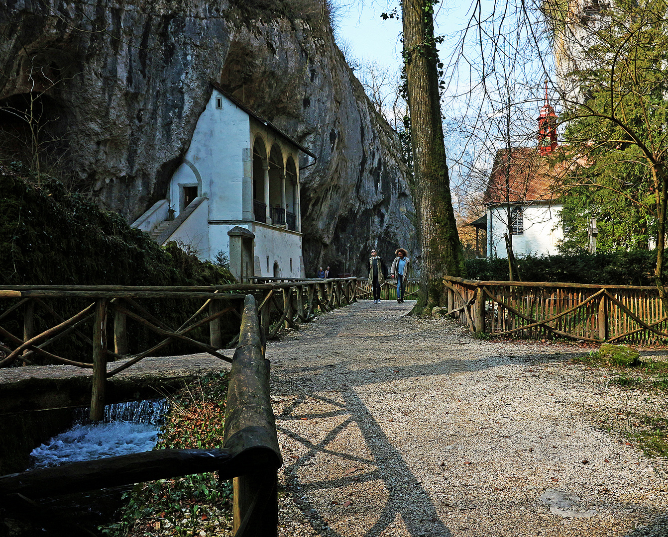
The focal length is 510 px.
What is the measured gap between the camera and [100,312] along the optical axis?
5086 mm

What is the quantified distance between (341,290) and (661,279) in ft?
45.3

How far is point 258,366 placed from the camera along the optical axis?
227cm

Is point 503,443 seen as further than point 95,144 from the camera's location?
No

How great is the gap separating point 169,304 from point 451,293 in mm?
6306

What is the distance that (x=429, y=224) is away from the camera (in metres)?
12.9

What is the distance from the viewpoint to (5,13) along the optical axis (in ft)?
50.4

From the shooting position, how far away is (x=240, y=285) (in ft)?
28.2

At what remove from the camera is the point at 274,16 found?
27.3 metres

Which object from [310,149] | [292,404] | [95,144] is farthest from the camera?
[310,149]

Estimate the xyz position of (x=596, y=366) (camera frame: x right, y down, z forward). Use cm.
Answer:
(345, 129, 673)

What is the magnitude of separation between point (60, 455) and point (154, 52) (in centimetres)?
2040

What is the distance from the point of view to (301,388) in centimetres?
573

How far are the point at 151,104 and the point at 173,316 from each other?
14575 mm

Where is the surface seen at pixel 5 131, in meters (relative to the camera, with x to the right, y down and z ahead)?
(-11.72, -4.90, 18.27)

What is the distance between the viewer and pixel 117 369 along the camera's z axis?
537 cm

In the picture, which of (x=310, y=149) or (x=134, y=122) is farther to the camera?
(x=310, y=149)

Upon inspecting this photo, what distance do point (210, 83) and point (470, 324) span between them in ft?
61.7

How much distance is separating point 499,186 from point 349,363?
641 cm

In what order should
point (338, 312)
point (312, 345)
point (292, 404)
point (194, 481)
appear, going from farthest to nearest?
point (338, 312) → point (312, 345) → point (292, 404) → point (194, 481)

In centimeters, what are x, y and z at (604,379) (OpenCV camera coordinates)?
(318, 130, 603)

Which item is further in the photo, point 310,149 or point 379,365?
point 310,149

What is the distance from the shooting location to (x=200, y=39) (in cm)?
2281
